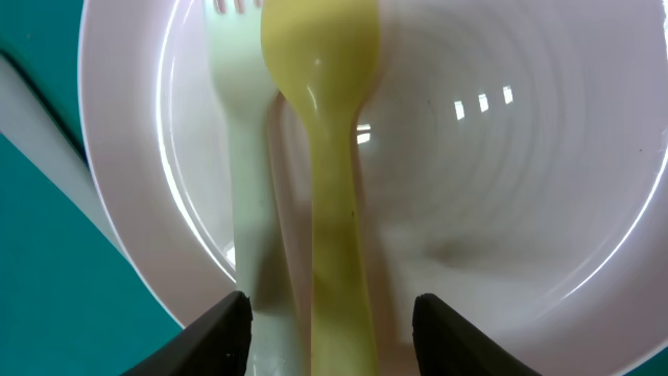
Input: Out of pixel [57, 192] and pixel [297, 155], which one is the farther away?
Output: pixel [57, 192]
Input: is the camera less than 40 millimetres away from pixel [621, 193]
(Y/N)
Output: N
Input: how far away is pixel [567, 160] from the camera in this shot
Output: 96 millimetres
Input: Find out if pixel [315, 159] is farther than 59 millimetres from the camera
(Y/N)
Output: Y
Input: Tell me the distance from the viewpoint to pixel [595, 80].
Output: 90 millimetres
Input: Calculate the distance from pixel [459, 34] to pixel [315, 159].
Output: 54 millimetres
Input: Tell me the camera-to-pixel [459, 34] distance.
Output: 96 millimetres
